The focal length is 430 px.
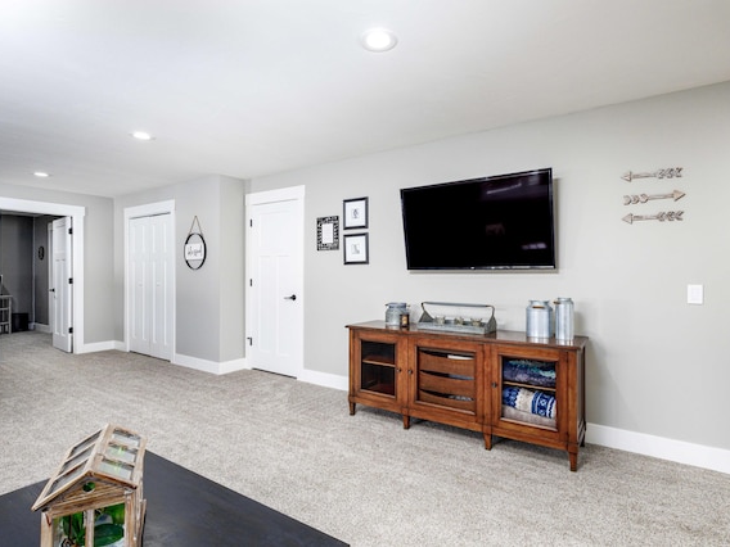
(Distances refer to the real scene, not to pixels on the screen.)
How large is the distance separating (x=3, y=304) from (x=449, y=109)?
9413 mm

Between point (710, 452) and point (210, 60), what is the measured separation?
372cm

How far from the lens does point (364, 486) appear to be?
240 cm

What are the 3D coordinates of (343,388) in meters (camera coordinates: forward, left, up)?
(4.31, 0.21, -1.15)

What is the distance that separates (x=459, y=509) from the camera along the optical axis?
7.06ft

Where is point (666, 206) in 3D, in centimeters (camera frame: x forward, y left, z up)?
(269, -195, 44)

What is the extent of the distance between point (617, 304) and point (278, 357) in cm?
352

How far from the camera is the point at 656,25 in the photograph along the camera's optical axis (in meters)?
1.94

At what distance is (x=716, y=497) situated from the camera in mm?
2216

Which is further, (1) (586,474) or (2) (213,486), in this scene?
(1) (586,474)

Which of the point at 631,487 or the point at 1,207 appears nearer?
the point at 631,487

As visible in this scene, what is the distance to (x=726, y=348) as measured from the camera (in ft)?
8.24

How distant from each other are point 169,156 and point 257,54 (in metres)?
2.39

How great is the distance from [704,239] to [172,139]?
403cm

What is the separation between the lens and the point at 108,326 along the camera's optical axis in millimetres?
6729

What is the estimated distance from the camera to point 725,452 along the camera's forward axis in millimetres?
2506

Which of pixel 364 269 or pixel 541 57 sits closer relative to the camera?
pixel 541 57

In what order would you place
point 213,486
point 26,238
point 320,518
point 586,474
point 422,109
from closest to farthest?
point 213,486 → point 320,518 → point 586,474 → point 422,109 → point 26,238

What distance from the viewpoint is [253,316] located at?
17.2ft

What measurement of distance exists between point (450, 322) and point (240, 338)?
2975mm

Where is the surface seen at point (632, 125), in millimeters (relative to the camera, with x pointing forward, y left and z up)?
(2800, -1796, 993)

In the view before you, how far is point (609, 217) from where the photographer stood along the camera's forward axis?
2.88m

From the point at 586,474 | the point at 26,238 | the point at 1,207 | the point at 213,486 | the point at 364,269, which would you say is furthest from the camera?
the point at 26,238
